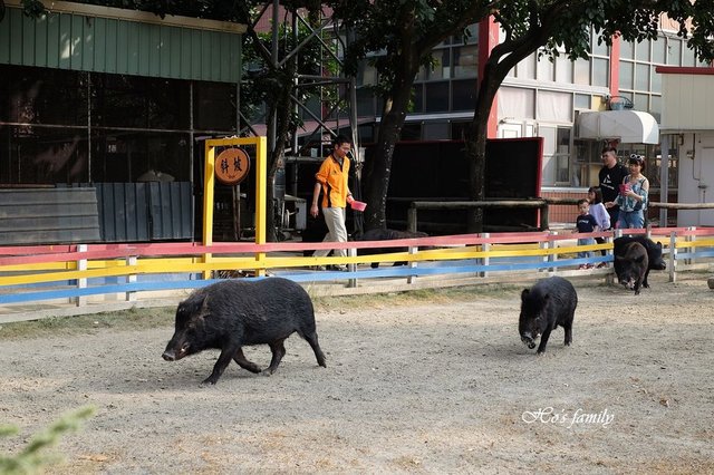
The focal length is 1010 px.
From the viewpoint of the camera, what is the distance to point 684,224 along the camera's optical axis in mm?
23188

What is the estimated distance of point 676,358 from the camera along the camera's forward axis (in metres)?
8.84

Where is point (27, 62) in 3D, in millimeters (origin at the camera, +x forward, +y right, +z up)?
(13766, -4484, 2375)

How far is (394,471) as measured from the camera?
203 inches

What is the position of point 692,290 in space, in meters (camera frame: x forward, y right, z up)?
(14.26, 4.72, -0.75)

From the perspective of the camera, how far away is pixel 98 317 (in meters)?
10.3

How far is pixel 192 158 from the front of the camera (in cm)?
1565

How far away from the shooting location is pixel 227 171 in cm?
1207

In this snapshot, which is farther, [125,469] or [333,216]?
[333,216]

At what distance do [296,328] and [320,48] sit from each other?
1620cm

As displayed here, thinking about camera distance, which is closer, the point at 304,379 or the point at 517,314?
the point at 304,379

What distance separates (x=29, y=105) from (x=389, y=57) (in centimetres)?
735

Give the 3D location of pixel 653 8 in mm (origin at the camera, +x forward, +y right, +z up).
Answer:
(16844, 4930, 3816)

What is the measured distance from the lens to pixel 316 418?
6348mm

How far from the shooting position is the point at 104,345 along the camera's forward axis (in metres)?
9.11

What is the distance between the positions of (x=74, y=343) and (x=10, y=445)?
359 centimetres

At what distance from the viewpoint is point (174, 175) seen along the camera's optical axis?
51.0 ft

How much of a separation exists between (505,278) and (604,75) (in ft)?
52.0

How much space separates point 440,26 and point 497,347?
9.11 m

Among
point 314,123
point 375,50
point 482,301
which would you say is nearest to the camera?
point 482,301

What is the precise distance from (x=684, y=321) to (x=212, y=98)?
8097 mm

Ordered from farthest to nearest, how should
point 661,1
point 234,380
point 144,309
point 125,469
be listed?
point 661,1
point 144,309
point 234,380
point 125,469

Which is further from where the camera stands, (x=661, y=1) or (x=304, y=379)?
(x=661, y=1)
